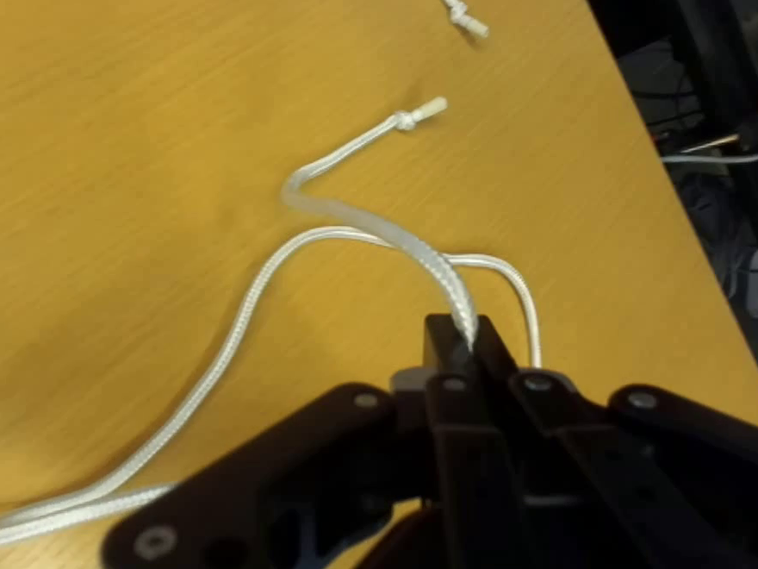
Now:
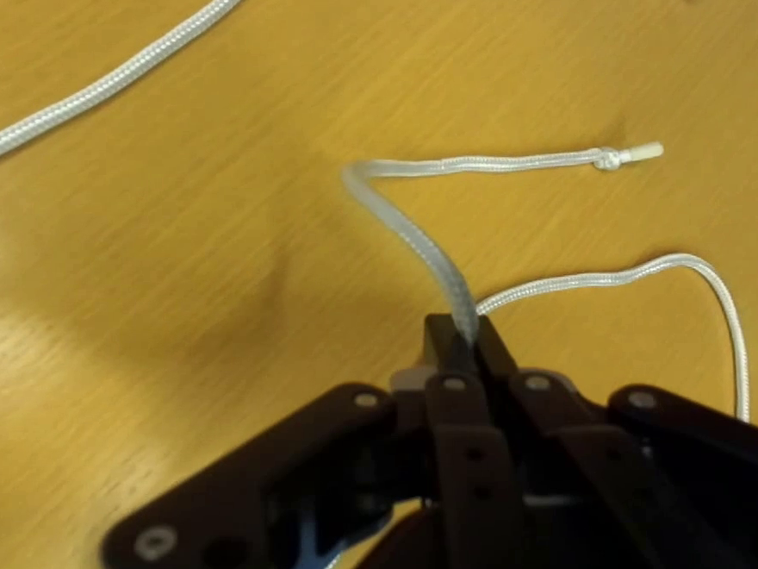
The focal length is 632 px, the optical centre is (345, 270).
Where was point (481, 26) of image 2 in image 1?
[269, 35]
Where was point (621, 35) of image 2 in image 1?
[408, 65]
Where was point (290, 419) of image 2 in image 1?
on the gripper
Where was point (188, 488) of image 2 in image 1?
on the gripper
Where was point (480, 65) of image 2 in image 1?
[265, 69]
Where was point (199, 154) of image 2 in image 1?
out of view
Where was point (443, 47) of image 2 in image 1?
[227, 48]
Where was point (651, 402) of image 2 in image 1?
on the gripper
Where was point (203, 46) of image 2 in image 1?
out of view
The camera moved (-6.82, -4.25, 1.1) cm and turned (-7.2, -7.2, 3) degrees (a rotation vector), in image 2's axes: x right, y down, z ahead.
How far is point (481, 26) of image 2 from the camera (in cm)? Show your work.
Same point in image 1: (269, 35)
Lens distortion: small
Corrected for the turn = (269, 35) rotated by (7.2, 7.2, -3) degrees = (332, -55)
Disparity in x = 332 - 481 = -149 px
Pixels from centre = 332 - 345 = -13 px
Depth = (focal length × move right - pixels from centre × move ahead) / disparity = (632 × (-6.82) - (-13) × 1.1) / (-149) = (-4310.24 - (-14.3)) / (-149) = -4295.94 / (-149) = 28.8 cm
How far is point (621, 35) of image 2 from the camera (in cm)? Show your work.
Same point in image 1: (408, 65)
Lens distortion: small
Corrected for the turn = (408, 65) rotated by (7.2, 7.2, -3) degrees = (481, -38)
Disparity in x = 481 - 621 = -140 px
Pixels from centre = 481 - 345 = 136 px
Depth = (focal length × move right - pixels from centre × move ahead) / disparity = (632 × (-6.82) - 136 × 1.1) / (-140) = (-4310.24 - 149.6) / (-140) = -4459.84 / (-140) = 31.9 cm
